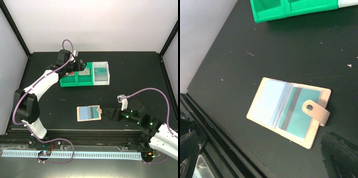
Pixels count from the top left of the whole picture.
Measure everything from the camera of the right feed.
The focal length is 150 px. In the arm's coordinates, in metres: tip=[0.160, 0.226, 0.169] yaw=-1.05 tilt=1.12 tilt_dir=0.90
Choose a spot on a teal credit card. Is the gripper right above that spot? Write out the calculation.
Teal credit card: pixel (297, 121)
Where the gripper would land: (328, 159)
Offset right in the picture: about -0.037 m
Offset up in the picture: about 0.062 m
Picture right, in the arm's axes = (cos(yaw), sin(yaw)) = (cos(-1.05), sin(-1.05)) = (0.498, -0.867)
Picture up, in the arm's axes = (-sin(yaw), cos(yaw)) = (0.867, 0.498)
Move = offset right * picture right + offset up * picture up = -0.037 * (0.498, -0.867) + 0.062 * (0.867, 0.498) = (0.035, 0.063) m
Target = tip + move = (0.160, 0.226) + (0.035, 0.063) = (0.195, 0.289) m
Distance to move = sqrt(0.035^2 + 0.063^2) = 0.072 m
Lined up (within 0.02 m)? 0.072 >= 0.02, so no
